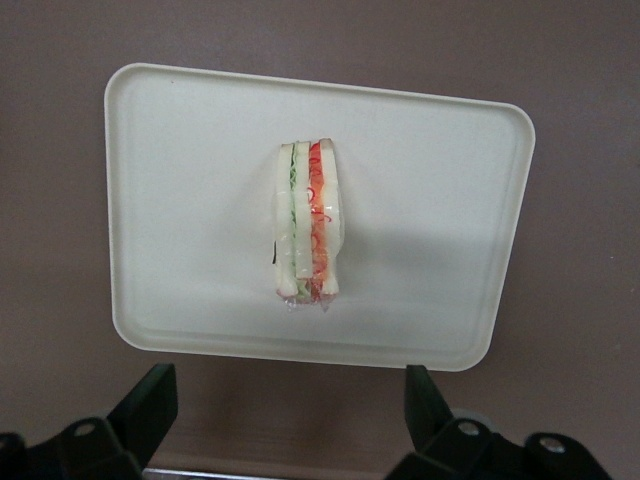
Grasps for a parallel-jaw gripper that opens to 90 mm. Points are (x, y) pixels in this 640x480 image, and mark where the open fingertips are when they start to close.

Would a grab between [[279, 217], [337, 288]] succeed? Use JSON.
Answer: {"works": false, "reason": "slips"}

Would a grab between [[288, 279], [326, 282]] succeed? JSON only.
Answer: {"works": false, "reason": "too_narrow"}

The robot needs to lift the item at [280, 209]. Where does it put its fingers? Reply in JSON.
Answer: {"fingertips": [[262, 223], [356, 216]]}

